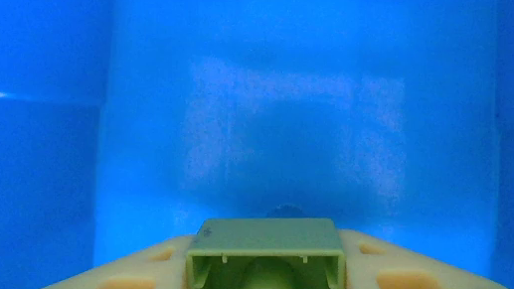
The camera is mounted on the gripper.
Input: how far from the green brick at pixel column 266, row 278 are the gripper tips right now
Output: 0.6 in
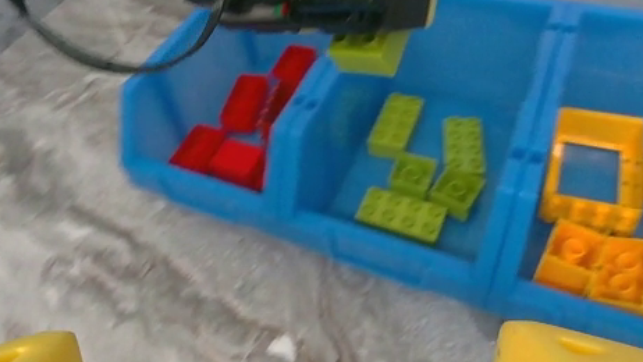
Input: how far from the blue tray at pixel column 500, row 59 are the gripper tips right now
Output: 17.2 in
